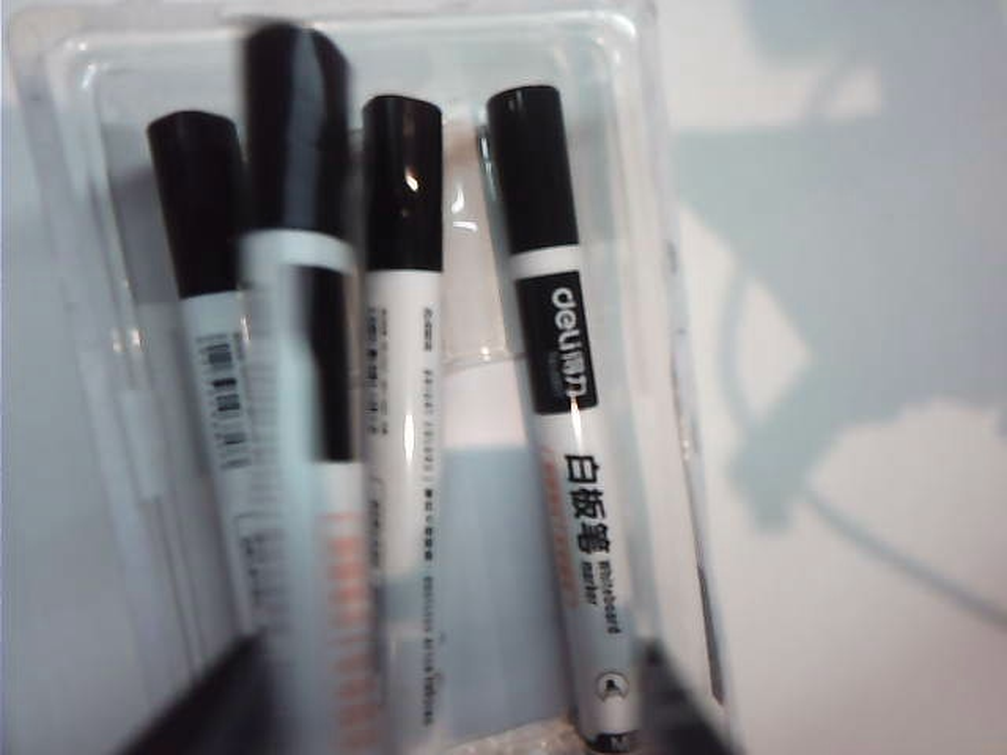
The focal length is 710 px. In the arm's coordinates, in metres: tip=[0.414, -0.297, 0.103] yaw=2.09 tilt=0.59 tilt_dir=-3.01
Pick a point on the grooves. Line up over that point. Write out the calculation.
Grooves: pixel (464, 337)
Where the gripper would land: (410, 582)
Gap right in the image ~ 0.010 m
Gap up in the image ~ 0.048 m
Image right, in the arm's axes = (cos(yaw), sin(yaw)) = (cos(2.09), sin(2.09)) = (-0.496, 0.868)
Image up, in the arm's axes = (-sin(yaw), cos(yaw)) = (-0.868, -0.496)
Move = gap right * image right + gap up * image up = 0.010 * (-0.496, 0.868) + 0.048 * (-0.868, -0.496) = (-0.047, -0.015) m
Target = tip + move = (0.414, -0.297) + (-0.047, -0.015) = (0.367, -0.312) m
Length of the move = sqrt((-0.047)**2 + (-0.015)**2) = 0.049 m
Lined up before the move (within 0.02 m)? 0.049 >= 0.02, so no
